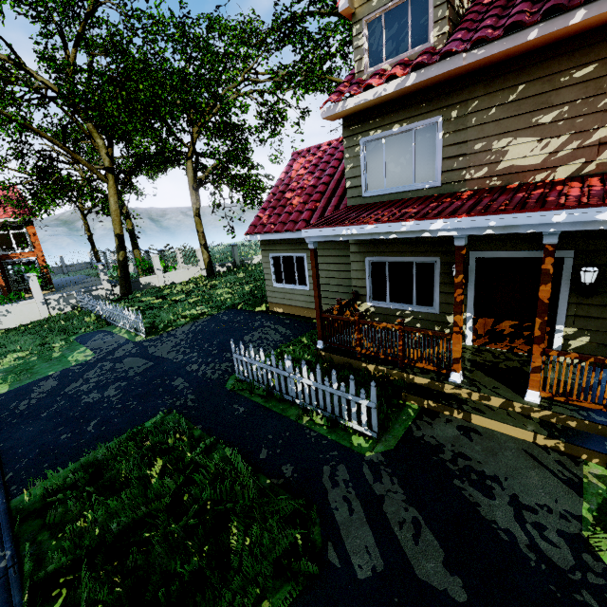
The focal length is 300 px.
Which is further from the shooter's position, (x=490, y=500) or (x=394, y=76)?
(x=394, y=76)

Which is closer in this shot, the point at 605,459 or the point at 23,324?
the point at 605,459

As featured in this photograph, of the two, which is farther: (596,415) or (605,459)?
(596,415)

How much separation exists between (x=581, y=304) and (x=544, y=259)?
2238mm

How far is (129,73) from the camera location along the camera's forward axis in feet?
49.0

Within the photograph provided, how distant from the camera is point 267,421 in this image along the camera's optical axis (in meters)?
6.03

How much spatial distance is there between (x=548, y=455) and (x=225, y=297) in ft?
47.0

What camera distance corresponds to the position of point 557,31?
15.6 feet

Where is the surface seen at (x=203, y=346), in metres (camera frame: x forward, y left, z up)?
(10.09, 3.33, -1.43)

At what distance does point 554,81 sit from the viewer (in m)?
5.19

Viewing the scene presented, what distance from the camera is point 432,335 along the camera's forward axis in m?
5.97

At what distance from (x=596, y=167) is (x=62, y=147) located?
2116 centimetres

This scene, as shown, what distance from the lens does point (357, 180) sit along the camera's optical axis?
317 inches

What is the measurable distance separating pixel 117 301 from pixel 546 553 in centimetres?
1987

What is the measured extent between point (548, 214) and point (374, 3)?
20.4 feet

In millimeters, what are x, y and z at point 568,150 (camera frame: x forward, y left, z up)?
(5305, -4633, 2677)

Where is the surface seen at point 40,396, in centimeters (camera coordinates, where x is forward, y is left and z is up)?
(814, 706, -251)

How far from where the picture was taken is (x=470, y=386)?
5645mm

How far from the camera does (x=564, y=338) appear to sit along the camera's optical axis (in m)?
6.03

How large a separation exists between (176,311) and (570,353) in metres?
13.4

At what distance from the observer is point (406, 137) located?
703cm

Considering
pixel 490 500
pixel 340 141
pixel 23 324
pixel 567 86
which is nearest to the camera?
pixel 490 500

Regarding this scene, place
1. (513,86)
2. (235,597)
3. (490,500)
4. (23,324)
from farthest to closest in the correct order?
(23,324) → (513,86) → (490,500) → (235,597)
